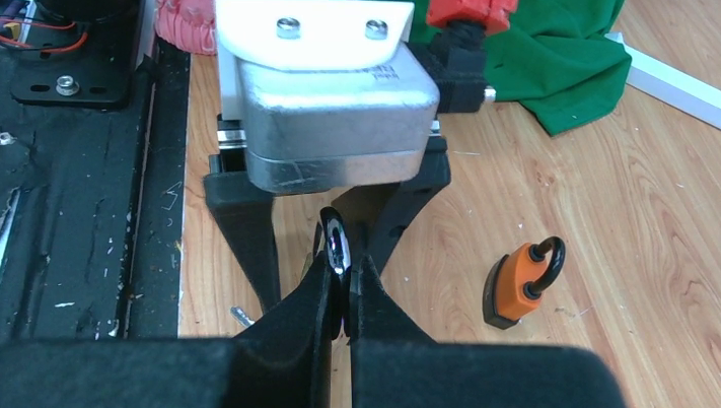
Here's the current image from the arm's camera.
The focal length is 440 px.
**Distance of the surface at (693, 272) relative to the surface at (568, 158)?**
128 millimetres

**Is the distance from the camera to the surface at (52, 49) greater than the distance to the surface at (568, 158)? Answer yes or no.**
no

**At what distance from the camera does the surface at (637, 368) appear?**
284 millimetres

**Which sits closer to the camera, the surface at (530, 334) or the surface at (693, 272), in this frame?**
the surface at (530, 334)

